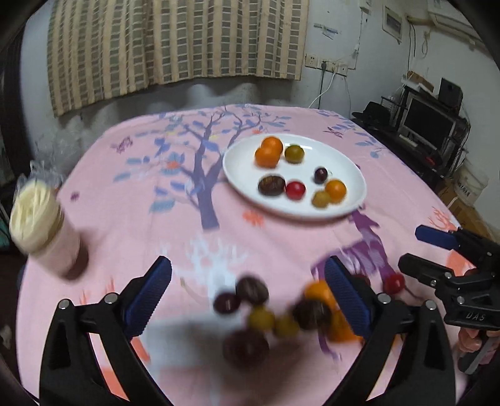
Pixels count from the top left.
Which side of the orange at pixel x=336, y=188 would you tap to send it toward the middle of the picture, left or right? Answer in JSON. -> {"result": "right"}
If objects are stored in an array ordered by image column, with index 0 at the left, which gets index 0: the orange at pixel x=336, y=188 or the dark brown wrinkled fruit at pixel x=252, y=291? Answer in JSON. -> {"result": "the dark brown wrinkled fruit"}
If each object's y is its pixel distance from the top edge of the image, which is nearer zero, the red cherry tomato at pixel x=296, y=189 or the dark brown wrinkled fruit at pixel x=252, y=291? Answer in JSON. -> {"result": "the red cherry tomato"}
